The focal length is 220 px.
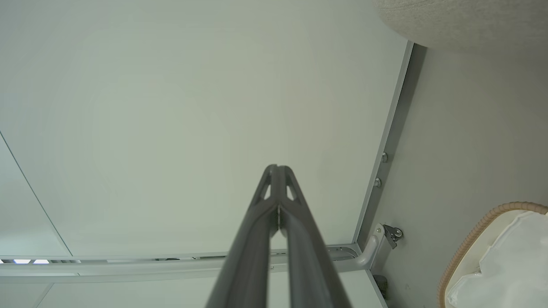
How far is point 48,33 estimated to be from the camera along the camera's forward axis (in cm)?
48.2

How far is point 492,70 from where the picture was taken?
1.421 ft

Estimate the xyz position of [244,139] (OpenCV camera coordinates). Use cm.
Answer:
(-9.0, -4.4, 67.0)

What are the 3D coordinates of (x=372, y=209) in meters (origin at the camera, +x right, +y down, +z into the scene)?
(0.408, 0.231, 0.910)

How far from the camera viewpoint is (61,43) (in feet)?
1.62

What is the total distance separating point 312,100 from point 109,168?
646 mm

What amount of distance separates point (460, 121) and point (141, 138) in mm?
833

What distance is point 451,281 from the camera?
0.38 m

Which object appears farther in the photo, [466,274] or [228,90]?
[228,90]

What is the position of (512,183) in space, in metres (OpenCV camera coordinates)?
(0.453, 0.056, 0.401)

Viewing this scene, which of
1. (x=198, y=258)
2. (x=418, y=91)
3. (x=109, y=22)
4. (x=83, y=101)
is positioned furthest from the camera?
(x=198, y=258)

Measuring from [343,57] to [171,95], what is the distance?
473 mm

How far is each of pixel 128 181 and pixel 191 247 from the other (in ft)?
1.17

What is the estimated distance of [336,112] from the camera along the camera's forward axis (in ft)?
2.13

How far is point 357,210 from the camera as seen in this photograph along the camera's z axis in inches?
33.31

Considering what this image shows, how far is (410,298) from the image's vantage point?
2.246 ft

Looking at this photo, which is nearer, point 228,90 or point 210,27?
point 210,27

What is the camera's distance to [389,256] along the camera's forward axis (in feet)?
2.61

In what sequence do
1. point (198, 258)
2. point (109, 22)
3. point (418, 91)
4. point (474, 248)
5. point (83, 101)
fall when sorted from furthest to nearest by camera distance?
point (198, 258) → point (418, 91) → point (83, 101) → point (109, 22) → point (474, 248)

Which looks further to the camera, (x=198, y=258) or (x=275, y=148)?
(x=198, y=258)

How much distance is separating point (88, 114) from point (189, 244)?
0.56 metres

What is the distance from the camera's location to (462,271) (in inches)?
14.48

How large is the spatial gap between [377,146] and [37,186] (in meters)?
1.09
